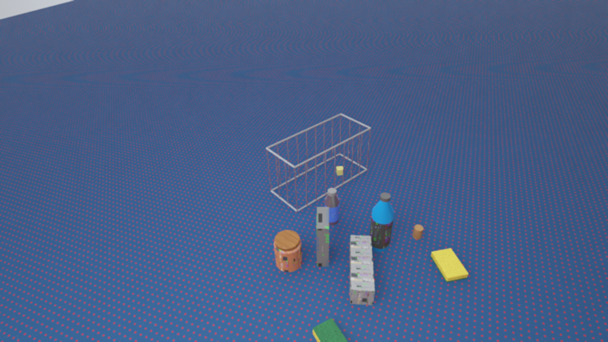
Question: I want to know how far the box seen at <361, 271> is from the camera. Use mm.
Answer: 1064 mm

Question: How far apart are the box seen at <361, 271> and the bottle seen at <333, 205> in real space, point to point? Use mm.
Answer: 265 mm

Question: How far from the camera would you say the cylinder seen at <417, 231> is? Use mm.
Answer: 1223 mm

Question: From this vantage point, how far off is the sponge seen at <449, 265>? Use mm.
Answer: 1122 mm

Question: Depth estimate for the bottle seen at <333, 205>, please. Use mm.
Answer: 1255 mm

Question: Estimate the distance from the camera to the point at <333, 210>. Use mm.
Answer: 1266 mm

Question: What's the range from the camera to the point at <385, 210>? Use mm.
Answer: 1112 mm

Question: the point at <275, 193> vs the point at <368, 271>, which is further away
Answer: the point at <275, 193>

